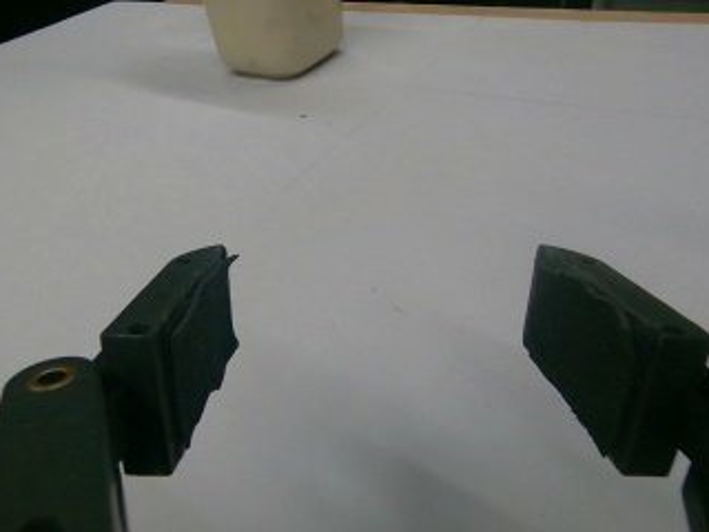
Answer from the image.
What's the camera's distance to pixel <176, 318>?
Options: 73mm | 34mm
73mm

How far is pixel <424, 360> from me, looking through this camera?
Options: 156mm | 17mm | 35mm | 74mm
156mm

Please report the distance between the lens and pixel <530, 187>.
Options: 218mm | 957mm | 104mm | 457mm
218mm

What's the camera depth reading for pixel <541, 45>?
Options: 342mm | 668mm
342mm

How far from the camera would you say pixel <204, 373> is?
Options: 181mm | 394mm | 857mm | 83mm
83mm

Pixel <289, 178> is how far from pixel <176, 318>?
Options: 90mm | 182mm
182mm

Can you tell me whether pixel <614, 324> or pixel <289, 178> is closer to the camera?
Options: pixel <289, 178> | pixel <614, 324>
pixel <614, 324>

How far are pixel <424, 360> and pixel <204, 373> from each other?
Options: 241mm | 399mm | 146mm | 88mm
88mm

